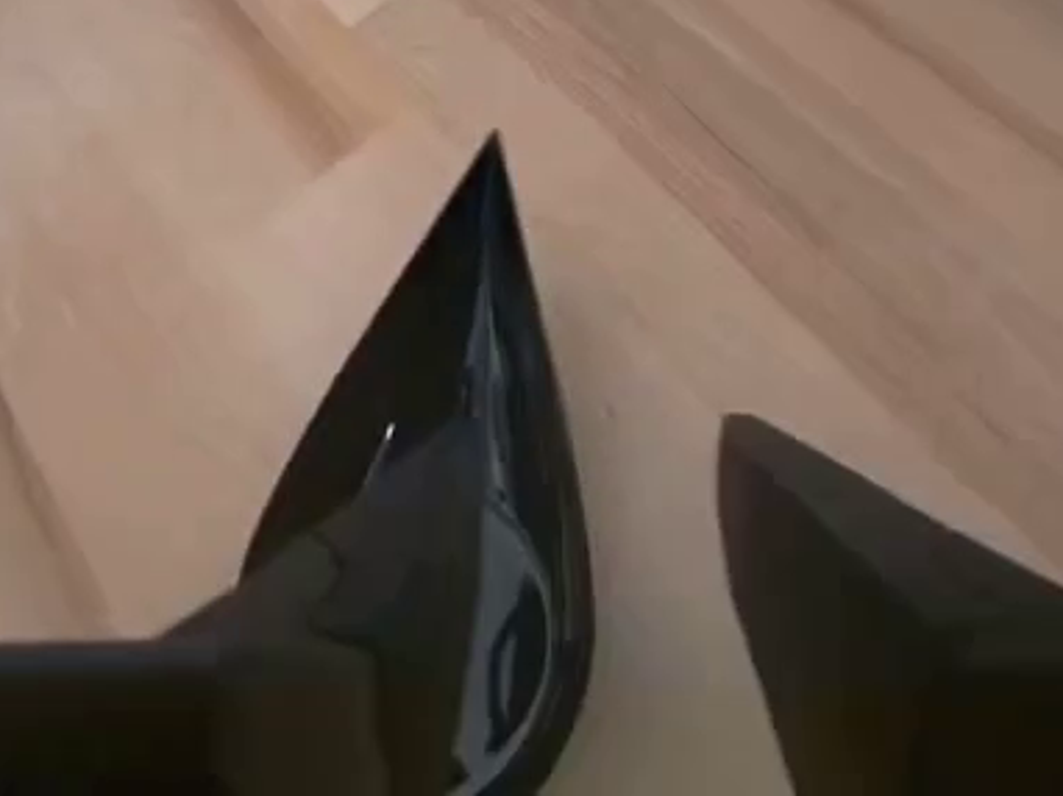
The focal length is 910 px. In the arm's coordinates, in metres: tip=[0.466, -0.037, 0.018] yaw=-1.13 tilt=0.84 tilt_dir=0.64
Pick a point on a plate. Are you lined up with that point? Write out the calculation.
Plate: pixel (446, 488)
Spot straight below the gripper: (638, 513)
Error right in the image ≈ -0.011 m
Error up in the image ≈ -0.010 m, after correcting for the viewing angle (in raw pixels, the point is above the landing spot)
Image right, in the arm's axes = (cos(yaw), sin(yaw)) = (cos(-1.13), sin(-1.13)) = (0.427, -0.904)
Image up, in the arm's axes = (-sin(yaw), cos(yaw)) = (0.904, 0.427)
Move = error right × image right + error up × image up = -0.011 × (0.427, -0.904) + (-0.010) × (0.904, 0.427) = (-0.014, 0.006) m
Goal = tip + move = (0.466, -0.037) + (-0.014, 0.006) = (0.452, -0.031) m
Length of the move = √((-0.014)² + 0.006²) = 0.015 m
Lined up (within 0.02 m)? 0.015 < 0.02, so yes
